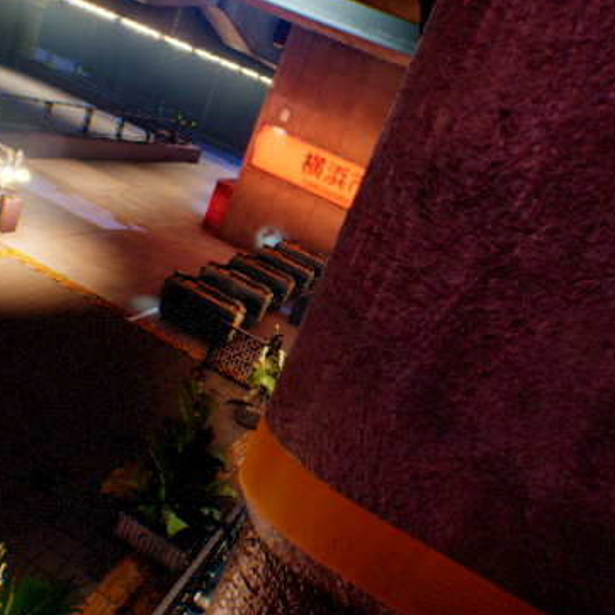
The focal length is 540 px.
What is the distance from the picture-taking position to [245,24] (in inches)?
780

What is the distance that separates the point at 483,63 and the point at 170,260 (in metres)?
16.3

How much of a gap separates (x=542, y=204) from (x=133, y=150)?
27595mm

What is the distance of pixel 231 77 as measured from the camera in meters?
46.0

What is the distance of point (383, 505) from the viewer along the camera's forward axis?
207cm

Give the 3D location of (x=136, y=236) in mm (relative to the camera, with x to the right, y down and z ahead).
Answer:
(-5577, -2384, 17907)

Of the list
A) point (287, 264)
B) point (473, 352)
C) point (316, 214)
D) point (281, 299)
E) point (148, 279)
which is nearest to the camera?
point (473, 352)

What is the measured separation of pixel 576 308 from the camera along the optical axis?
1687mm

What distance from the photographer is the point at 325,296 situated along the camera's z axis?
2.10 metres

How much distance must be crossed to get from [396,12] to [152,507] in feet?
23.9

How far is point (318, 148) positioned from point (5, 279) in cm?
1091

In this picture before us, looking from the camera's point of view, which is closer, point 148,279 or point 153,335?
point 153,335

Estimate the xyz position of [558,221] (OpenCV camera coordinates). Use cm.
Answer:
(78, -27, 164)

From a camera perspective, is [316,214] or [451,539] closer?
[451,539]

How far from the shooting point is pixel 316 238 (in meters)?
20.0

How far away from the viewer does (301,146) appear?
62.9 ft

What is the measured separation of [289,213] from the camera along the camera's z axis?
20.1 meters

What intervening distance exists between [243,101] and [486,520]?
1953 inches

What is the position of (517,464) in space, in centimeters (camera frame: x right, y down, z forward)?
(72, 53, 187)

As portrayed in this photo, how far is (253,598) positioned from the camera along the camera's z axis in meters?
2.49

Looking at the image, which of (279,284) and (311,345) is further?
(279,284)

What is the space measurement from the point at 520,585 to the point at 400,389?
31.7 inches

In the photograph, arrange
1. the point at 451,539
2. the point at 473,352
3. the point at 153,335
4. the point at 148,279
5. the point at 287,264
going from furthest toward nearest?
the point at 287,264 > the point at 148,279 > the point at 153,335 > the point at 451,539 > the point at 473,352
